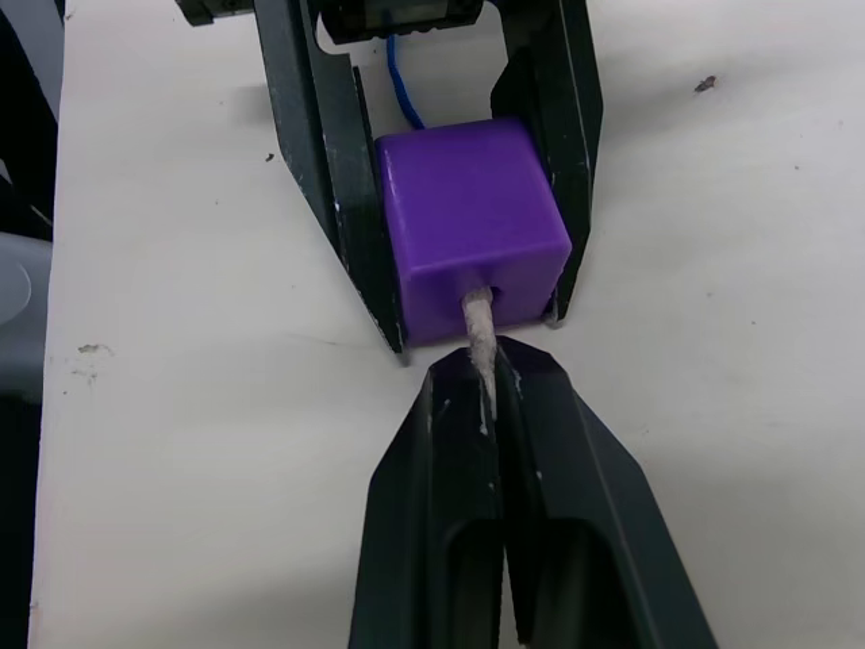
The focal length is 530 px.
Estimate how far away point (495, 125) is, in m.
0.102
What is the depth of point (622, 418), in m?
0.094
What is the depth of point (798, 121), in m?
0.121
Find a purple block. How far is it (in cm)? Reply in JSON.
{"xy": [469, 203], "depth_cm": 9.4}
